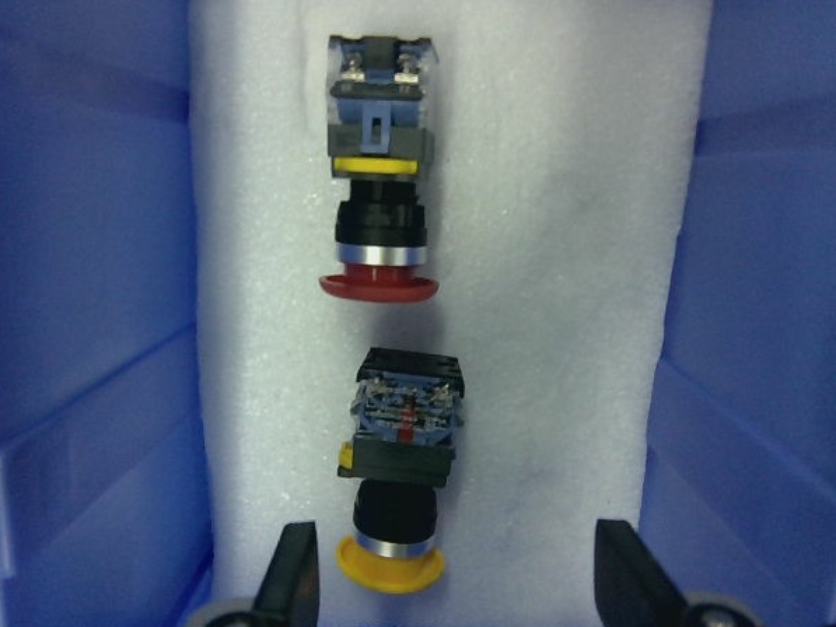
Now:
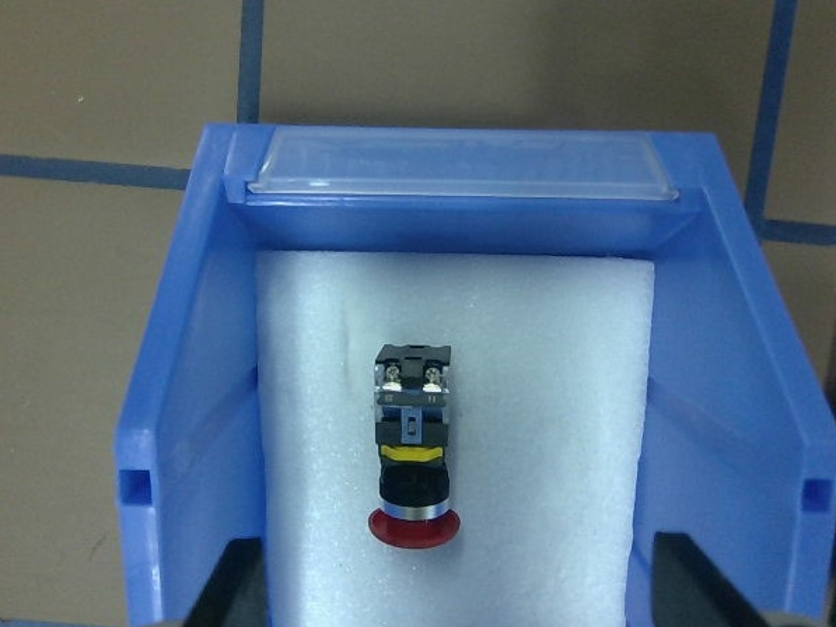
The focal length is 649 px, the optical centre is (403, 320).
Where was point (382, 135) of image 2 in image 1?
out of view
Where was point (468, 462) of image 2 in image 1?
[455, 227]
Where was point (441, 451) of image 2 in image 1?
[415, 166]
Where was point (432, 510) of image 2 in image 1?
[401, 254]
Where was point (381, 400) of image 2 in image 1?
[336, 91]
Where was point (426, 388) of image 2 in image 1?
[398, 78]
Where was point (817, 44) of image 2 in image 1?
out of view
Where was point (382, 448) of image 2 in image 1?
[336, 162]
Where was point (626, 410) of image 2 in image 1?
[665, 165]
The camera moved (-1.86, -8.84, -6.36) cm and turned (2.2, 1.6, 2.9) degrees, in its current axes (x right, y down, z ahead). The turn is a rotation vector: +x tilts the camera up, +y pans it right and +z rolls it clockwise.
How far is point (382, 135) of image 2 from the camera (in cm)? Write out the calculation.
Same point in image 1: out of view, so can't triangulate
Depth ≈ 25.2 cm
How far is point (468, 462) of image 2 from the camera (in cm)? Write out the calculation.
Same point in image 1: (455, 227)
Lens distortion: small
Corrected for the turn = (455, 227) rotated by (-2.2, -1.6, -2.9) degrees = (432, 250)
Parallax in y = 250 − 462 = -212 px
Pixels from centre = 250 − 320 = -70 px
Depth = (focal length × move down − pixels from centre × move ahead) ÷ parallax = (649 × (-8.84) − (-70) × (-6.36)) ÷ (-212) = (-5737.16 − 445.2) ÷ (-212) = -6182.36 ÷ (-212) = 29.2 cm
